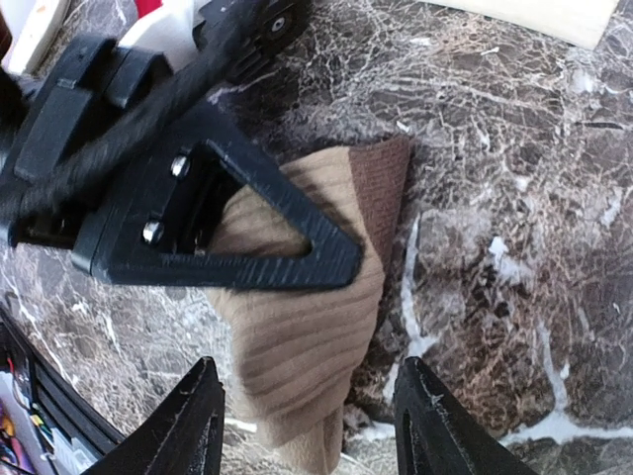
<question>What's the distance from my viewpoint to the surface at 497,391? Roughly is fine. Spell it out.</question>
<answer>ten centimetres</answer>
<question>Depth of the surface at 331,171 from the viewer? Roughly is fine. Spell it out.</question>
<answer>eleven centimetres</answer>
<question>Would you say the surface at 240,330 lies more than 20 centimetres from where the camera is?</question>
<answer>no</answer>
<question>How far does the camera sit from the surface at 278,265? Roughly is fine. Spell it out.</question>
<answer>ten centimetres</answer>
